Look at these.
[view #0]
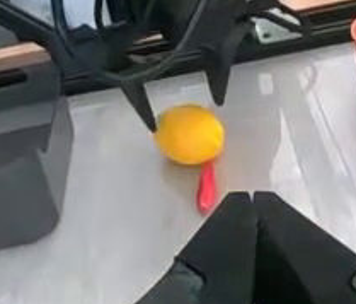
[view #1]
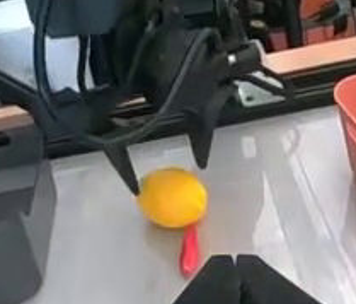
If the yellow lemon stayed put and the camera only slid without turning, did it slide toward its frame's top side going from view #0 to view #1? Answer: yes
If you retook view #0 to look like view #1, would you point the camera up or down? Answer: up
